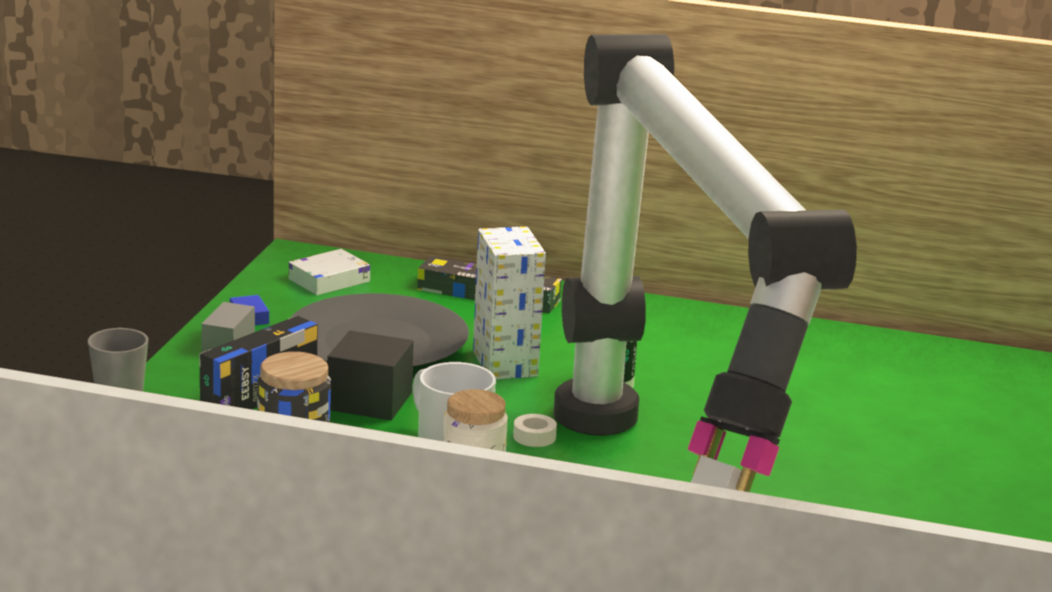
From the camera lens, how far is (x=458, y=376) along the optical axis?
2582mm

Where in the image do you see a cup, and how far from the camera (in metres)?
(119, 357), 2.545 metres

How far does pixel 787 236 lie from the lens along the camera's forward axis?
2104 millimetres

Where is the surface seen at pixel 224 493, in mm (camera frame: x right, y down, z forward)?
(-309, 202, 2141)

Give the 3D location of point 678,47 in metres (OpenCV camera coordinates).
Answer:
(0.214, -0.348, 2.930)

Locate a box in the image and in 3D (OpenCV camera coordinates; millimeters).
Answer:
(329, 271), at (-282, -35, 3000)

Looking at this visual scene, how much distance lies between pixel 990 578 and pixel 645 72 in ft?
2.415

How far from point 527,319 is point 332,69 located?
574mm

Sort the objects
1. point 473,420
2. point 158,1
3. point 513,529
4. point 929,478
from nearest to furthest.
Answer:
point 513,529 → point 473,420 → point 929,478 → point 158,1

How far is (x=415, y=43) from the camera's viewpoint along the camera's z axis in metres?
3.028

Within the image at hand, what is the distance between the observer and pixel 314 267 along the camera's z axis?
3013mm

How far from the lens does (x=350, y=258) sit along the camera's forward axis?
304.9 cm

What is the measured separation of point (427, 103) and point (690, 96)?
782 mm

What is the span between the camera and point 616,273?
2.552 m

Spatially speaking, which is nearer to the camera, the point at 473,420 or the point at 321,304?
the point at 473,420

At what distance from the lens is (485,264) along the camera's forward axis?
9.008ft

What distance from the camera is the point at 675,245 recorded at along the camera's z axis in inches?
119.74

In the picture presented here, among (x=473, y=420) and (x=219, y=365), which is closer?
(x=473, y=420)

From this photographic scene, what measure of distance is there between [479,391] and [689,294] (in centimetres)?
68.3
